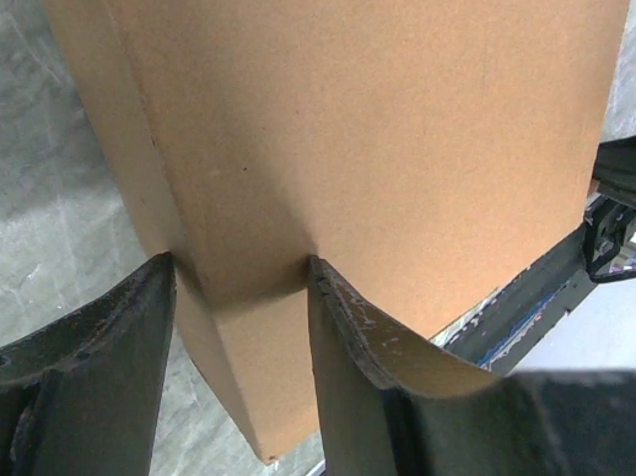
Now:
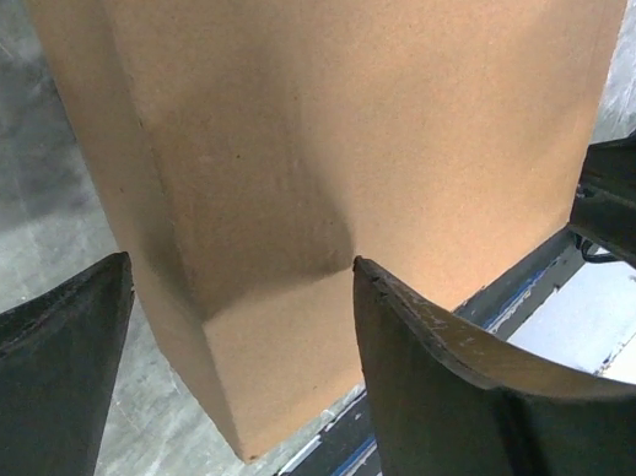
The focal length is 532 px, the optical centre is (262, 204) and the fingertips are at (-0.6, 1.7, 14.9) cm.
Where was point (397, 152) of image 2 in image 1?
[399, 160]
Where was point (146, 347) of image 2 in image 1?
[174, 353]
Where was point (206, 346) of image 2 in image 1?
[222, 349]
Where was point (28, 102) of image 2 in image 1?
[73, 124]
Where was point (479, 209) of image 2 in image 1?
[487, 211]
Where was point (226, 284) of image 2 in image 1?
[238, 288]
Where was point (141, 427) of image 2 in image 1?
[162, 438]
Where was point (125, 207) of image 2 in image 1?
[149, 218]
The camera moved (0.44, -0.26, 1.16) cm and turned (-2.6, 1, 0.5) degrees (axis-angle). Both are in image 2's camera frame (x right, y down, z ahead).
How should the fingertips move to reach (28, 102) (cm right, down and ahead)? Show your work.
In image 1: (73, 124)
Lens distortion: small
With the camera's turn undone = (73, 124) rotated by (2.6, -1, -0.5) degrees = (60, 100)
Shift in x = 60 - 28 = 32 px
Pixels from centre = 60 - 262 = -202 px
Depth = (focal length * move right - pixels from centre * move ahead) / shift = (532 * 0.44 - (-202) * 1.16) / 32 = (234.08 - (-234.32)) / 32 = 468.4 / 32 = 14.6 cm
Right of the camera = (x - centre x) * depth / focal length = (28 - 262) * 14.6 / 532 = -6.4 cm
Down from the camera = (y - centre y) * depth / focal length = (102 - 204) * 14.6 / 532 = -2.8 cm
From the fingertips = (right, down, depth) - fingertips = (-6.4, -2.8, 14.6) - (-0.6, 1.7, 14.9) = (-5.8, -4.5, -0.3) cm
Would closing now pinch that exact spot? no
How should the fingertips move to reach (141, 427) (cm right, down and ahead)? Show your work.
In image 1: (162, 438)
Lens distortion: small
With the camera's turn undone = (162, 438) rotated by (2.6, -1, -0.5) degrees = (156, 411)
Shift in y = 411 - 427 = -16 px
Pixels from centre = 411 - 204 = 207 px
Depth = (focal length * move down - pixels from centre * move ahead) / shift = (532 * (-0.26) - 207 * 1.16) / (-16) = (-138.32 - 240.12) / (-16) = -378.44 / (-16) = 23.7 cm
Right of the camera = (x - centre x) * depth / focal length = (141 - 262) * 23.7 / 532 = -5.4 cm
Down from the camera = (y - centre y) * depth / focal length = (427 - 204) * 23.7 / 532 = 9.9 cm
From the fingertips = (right, down, depth) - fingertips = (-5.4, 9.9, 23.7) - (-0.6, 1.7, 14.9) = (-4.8, 8.2, 8.8) cm
Would closing now pinch that exact spot? no
